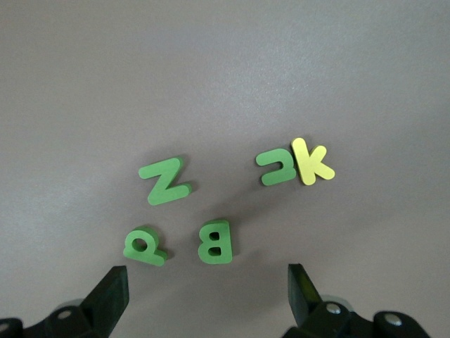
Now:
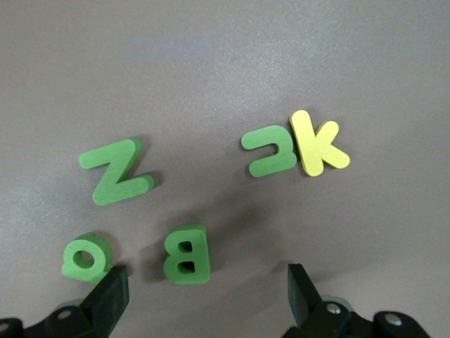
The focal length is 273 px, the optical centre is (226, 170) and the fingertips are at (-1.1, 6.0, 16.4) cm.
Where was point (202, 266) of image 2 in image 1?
[226, 251]
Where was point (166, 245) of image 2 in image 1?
[200, 234]
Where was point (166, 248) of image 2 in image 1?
[200, 236]
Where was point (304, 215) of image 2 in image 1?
[302, 214]
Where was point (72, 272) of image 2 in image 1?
[130, 254]
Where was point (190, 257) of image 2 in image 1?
[217, 244]
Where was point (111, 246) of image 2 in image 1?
[159, 235]
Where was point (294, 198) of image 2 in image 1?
[294, 201]
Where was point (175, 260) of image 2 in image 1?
[206, 245]
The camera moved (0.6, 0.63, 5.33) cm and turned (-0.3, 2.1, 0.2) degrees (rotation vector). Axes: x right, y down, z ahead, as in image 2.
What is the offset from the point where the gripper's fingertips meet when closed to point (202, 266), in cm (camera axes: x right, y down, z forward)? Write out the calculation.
Same point in image 1: (226, 251)
Lens distortion: small, but there's too little parallax to triangulate reliably
Depth by eye ≈ 14.7 cm
Right of the camera = (x - centre x) * depth / focal length = (202 - 226) * 14.7 / 273 = -1.3 cm
Down from the camera = (y - centre y) * depth / focal length = (266 - 170) * 14.7 / 273 = 5.2 cm
Offset = (right, down, depth) - fingertips = (-1.3, 5.2, 14.7) - (-1.1, 6.0, 16.4) = (-0.2, -0.8, -1.7) cm
Would closing now pinch that exact spot? yes
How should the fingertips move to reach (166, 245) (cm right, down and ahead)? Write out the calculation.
Same point in image 1: (200, 234)
Lens distortion: small
Without the rotation = (200, 234) rotated by (0.3, -2.1, -0.2) degrees = (190, 233)
Parallax in x = 190 - 166 = 24 px
Pixels from centre = 190 - 226 = -36 px
Depth = (focal length * move right - pixels from centre * move ahead) / parallax = (273 * 0.6 - (-36) * 5.33) / 24 = (163.8 - (-191.88)) / 24 = 355.68 / 24 = 14.8 cm
Right of the camera = (x - centre x) * depth / focal length = (166 - 226) * 14.8 / 273 = -3.3 cm
Down from the camera = (y - centre y) * depth / focal length = (245 - 170) * 14.8 / 273 = 4.1 cm
Offset = (right, down, depth) - fingertips = (-3.3, 4.1, 14.8) - (-1.1, 6.0, 16.4) = (-2.2, -1.9, -1.6) cm
Would closing now pinch that exact spot? no
